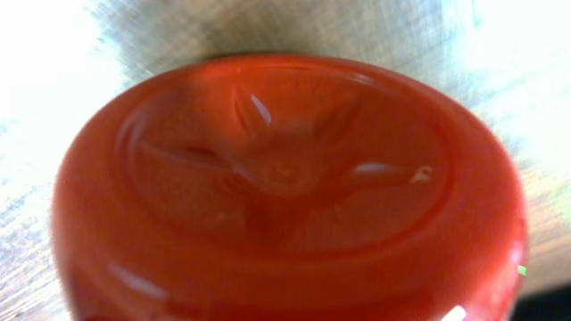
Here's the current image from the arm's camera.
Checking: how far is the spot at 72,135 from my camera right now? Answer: About 68 millimeters.
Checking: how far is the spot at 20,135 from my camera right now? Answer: About 66 millimeters.
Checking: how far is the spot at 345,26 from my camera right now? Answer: About 60 millimeters.
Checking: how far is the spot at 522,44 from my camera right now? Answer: About 70 millimeters.
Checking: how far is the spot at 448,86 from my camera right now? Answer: About 75 millimeters.
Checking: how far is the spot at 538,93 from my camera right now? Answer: About 82 millimeters.
